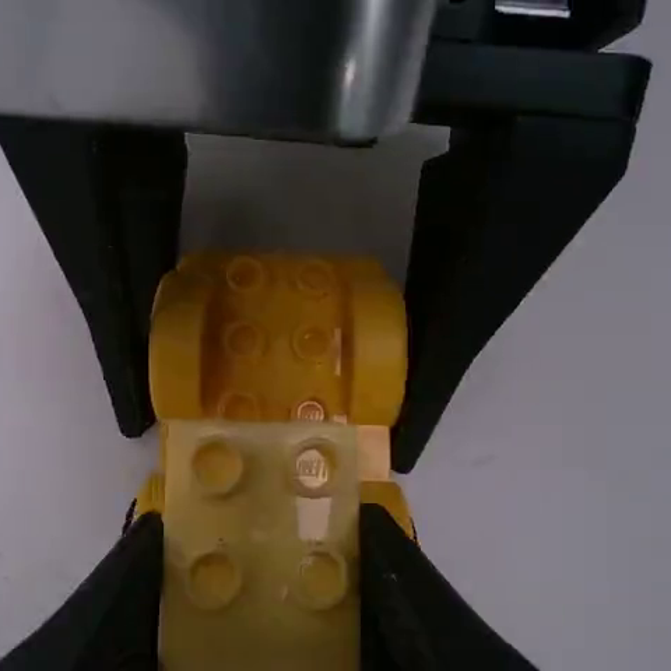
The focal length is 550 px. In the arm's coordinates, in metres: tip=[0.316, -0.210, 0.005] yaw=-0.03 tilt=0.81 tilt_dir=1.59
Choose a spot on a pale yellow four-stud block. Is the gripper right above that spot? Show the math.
Pale yellow four-stud block: at (260, 510)
Going straight down, the gripper lands at: (263, 538)
Offset right in the image ≈ 0.000 m
Offset up in the image ≈ 0.004 m
Image right, in the arm's axes = (cos(yaw), sin(yaw)) = (cos(-0.03), sin(-0.03)) = (1.000, -0.030)
Image up, in the arm's axes = (-sin(yaw), cos(yaw)) = (0.030, 1.000)
Move = offset right × image right + offset up × image up = 0.000 × (1.000, -0.030) + 0.004 × (0.030, 1.000) = (0.000, 0.004) m
New position = tip + move = (0.316, -0.210) + (0.000, 0.004) = (0.316, -0.206) m
Length of the move = √(0.000² + 0.004²) = 0.004 m
Lined up (within 0.02 m)? 0.004 < 0.02, so yes
